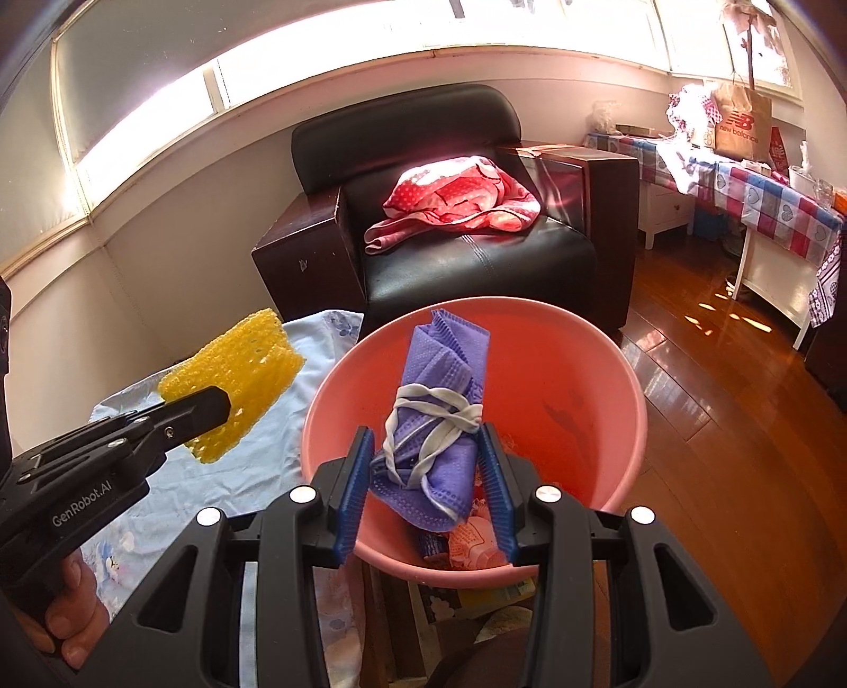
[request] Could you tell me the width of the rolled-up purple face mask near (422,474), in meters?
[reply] Looks like 0.035 m.
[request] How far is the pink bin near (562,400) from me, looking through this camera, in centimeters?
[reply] The pink bin near (562,400) sits about 27.7 cm away.
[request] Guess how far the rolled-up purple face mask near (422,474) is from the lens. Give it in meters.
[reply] That's 0.105 m.
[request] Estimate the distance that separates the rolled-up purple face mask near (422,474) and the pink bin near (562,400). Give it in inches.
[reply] Estimated: 8.4 in.
